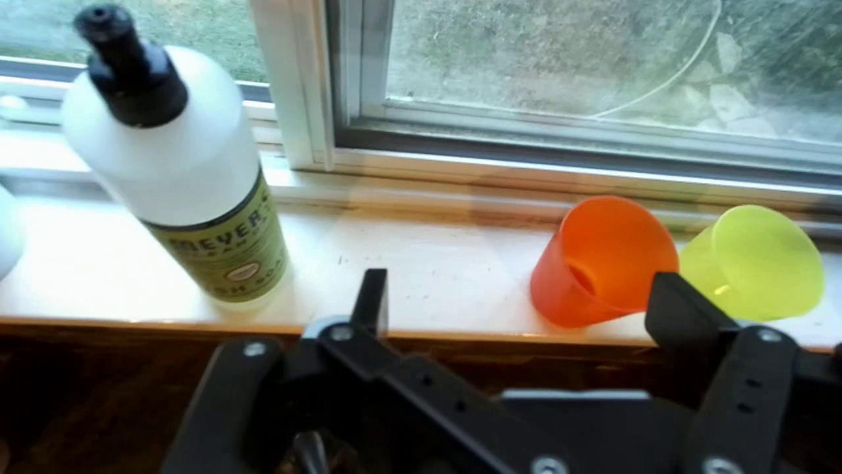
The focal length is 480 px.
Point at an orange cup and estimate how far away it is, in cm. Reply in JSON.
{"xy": [601, 261], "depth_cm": 36.1}
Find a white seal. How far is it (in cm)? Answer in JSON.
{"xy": [428, 283], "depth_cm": 36.1}
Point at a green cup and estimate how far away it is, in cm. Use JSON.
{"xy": [756, 263], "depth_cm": 33.7}
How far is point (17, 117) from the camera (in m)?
0.35
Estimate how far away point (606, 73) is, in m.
0.35
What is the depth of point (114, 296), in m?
0.33
